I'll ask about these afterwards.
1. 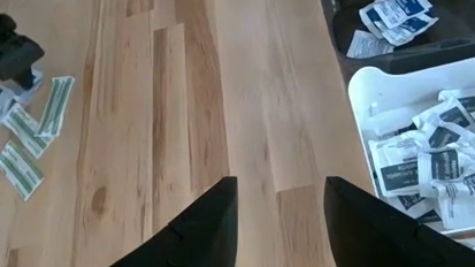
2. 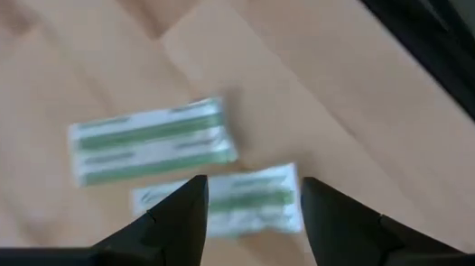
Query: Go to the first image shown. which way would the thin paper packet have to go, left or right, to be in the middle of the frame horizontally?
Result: left
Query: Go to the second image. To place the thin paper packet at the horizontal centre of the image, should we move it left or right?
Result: right
